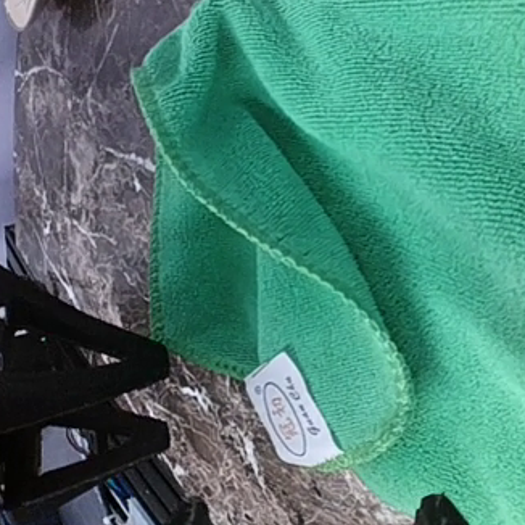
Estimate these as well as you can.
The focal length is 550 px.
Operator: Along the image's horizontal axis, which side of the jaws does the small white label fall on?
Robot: left
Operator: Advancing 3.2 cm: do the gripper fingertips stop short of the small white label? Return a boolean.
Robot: true
